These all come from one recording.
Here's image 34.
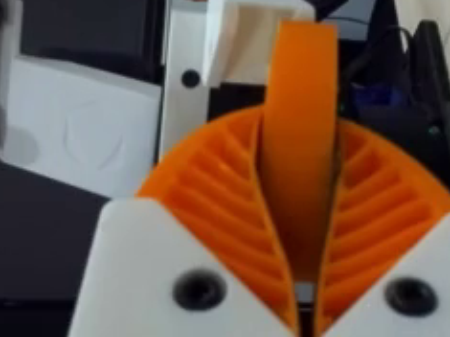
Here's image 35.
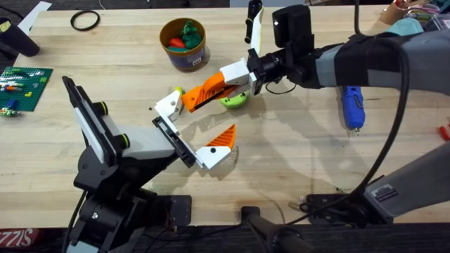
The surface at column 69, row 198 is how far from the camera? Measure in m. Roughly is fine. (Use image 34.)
approx. 2.3 m
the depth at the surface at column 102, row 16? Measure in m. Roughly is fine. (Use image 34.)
approx. 2.7 m
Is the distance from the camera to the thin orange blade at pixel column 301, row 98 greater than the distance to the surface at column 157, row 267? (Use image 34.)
yes
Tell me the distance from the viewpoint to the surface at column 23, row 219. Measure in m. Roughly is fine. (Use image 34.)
approx. 2.3 m
